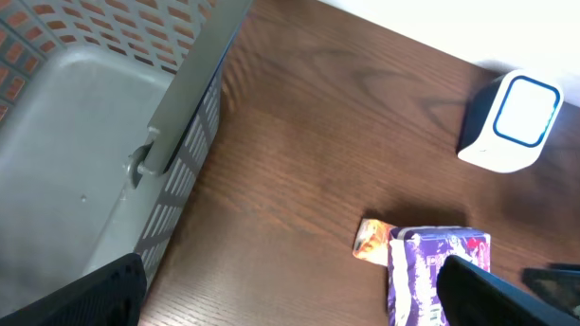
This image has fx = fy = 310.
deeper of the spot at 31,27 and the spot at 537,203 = spot at 537,203
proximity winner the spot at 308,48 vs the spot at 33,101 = spot at 33,101
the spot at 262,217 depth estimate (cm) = 41.6
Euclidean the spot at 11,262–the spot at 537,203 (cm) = 70.5
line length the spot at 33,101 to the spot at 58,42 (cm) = 7.9
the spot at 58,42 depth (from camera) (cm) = 37.0
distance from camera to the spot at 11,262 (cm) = 33.9
